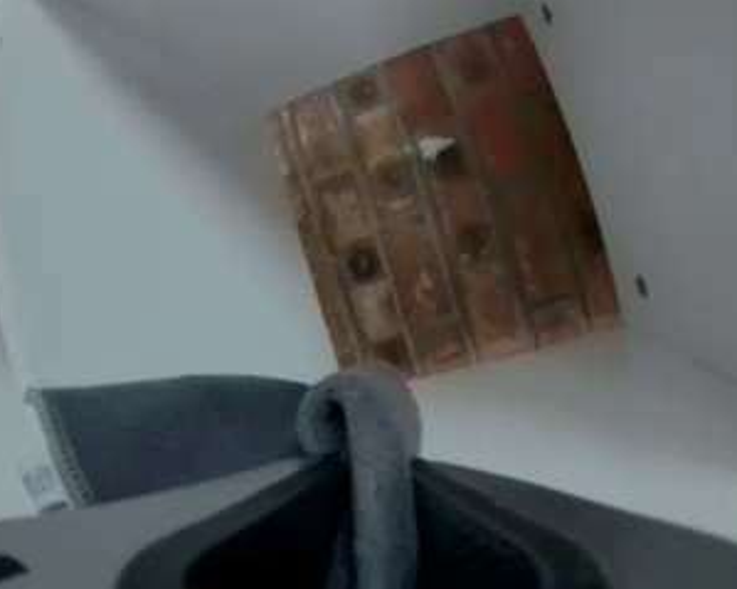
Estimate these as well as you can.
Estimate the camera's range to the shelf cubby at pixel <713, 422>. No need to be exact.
Around 0.10 m
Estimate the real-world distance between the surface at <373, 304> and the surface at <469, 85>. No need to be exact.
Around 0.24 m
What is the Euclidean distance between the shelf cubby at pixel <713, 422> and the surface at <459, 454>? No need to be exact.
Around 0.11 m
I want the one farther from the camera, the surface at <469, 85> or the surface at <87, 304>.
The surface at <469, 85>
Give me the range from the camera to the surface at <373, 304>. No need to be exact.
Around 0.39 m
